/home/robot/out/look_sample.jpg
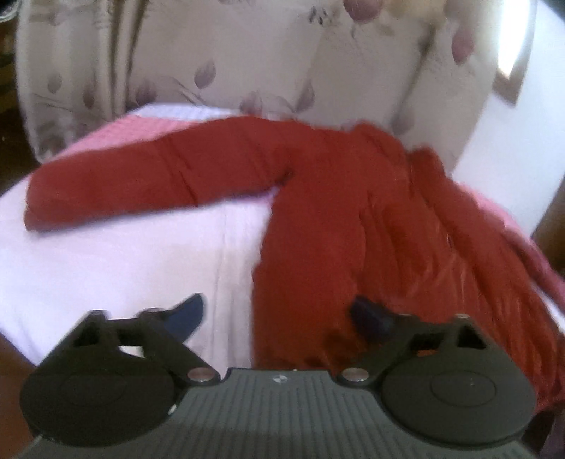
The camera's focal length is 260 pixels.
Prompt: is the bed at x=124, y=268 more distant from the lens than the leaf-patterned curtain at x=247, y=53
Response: no

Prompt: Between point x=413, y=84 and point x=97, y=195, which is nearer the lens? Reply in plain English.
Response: Closer: point x=97, y=195

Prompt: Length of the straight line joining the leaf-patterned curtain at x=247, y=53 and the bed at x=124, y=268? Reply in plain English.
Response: Somewhere around 55.4 cm.

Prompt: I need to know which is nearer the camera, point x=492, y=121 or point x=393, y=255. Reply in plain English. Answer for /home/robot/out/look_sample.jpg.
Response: Point x=393, y=255, I think.

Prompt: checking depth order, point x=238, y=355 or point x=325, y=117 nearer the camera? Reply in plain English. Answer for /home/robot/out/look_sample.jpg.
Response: The closer one is point x=238, y=355.

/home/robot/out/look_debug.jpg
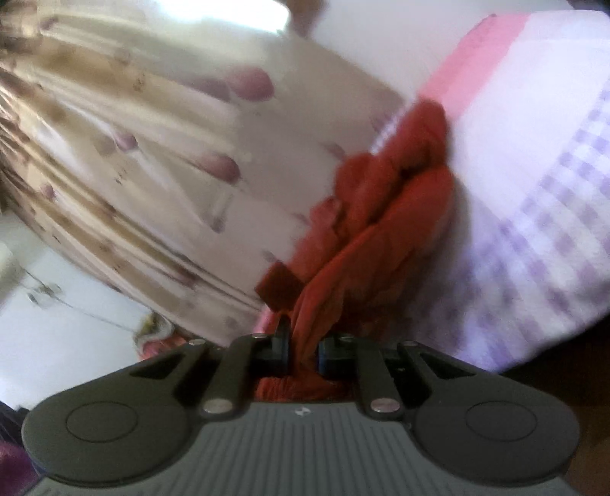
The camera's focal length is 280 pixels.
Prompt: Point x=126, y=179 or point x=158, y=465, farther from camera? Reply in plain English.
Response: It's point x=126, y=179.

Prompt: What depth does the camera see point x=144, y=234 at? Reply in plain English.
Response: I'd say 105.2 cm.

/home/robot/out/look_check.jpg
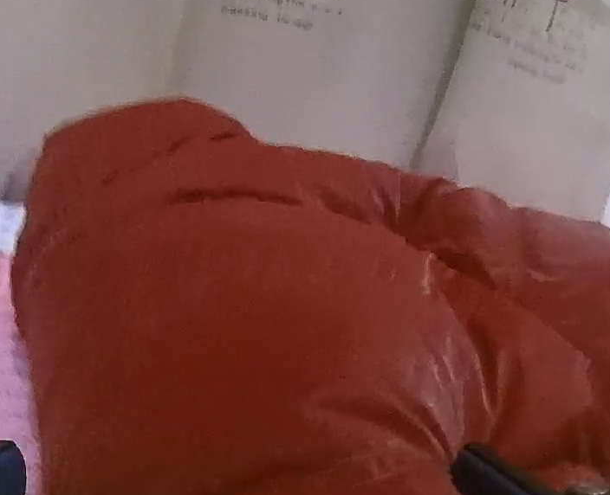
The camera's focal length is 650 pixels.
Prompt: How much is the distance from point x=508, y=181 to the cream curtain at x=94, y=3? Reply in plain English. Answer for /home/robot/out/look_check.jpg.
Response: 43.2 cm

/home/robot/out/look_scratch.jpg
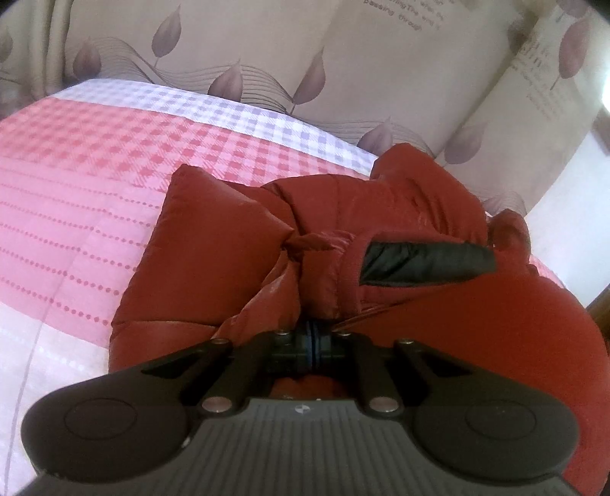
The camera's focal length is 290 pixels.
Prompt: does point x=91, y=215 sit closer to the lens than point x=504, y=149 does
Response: yes

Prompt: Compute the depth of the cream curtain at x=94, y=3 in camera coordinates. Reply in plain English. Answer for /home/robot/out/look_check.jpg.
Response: 51.9 cm or so.

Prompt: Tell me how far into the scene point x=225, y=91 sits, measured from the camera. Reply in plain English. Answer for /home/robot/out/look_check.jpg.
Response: Approximately 54.7 cm.

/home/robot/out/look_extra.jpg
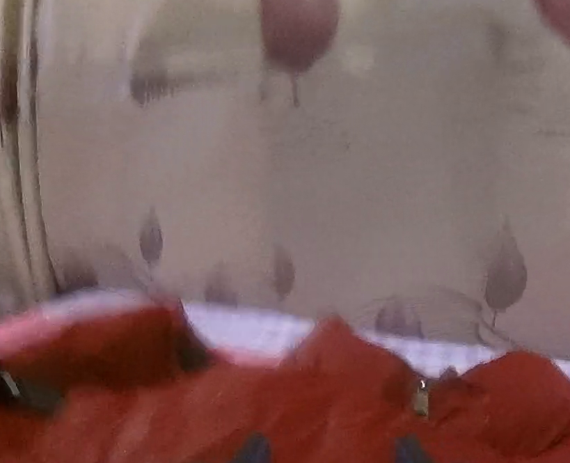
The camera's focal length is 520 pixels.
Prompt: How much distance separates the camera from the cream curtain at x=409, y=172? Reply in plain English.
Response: It's 50.5 cm away.

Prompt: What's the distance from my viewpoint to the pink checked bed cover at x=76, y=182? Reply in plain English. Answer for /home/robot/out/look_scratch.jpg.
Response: Approximately 17.9 cm.

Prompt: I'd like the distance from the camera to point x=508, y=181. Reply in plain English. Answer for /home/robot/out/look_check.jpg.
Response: It's 63.8 cm away.

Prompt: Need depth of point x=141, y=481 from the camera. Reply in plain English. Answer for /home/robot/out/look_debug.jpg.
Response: Approximately 3.1 cm.

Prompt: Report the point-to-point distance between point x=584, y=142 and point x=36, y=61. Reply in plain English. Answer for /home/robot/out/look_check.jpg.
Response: About 55.2 cm apart.

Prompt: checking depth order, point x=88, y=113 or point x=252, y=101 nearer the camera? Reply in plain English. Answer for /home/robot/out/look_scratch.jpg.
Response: Point x=88, y=113 is closest.

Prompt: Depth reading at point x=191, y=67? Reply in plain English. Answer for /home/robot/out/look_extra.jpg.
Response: Approximately 65.1 cm.

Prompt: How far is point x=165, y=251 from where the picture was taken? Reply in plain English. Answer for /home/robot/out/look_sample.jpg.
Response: 23.5 cm.

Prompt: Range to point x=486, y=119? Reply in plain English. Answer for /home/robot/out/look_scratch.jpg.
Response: About 32.8 cm from the camera.

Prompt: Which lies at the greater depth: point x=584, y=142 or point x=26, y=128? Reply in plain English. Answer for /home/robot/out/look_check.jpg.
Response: I think point x=584, y=142.

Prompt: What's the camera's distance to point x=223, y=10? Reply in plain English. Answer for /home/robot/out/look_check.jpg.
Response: 50.6 cm, roughly.

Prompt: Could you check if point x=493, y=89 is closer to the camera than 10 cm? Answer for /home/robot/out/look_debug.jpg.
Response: no

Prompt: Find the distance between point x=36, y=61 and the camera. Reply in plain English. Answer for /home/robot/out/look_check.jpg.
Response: It's roughly 53.0 cm from the lens.

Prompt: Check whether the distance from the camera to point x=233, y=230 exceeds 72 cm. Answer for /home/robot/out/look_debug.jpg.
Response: yes

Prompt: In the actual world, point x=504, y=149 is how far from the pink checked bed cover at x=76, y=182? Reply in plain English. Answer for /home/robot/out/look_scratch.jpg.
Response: Looks like 56.2 cm.

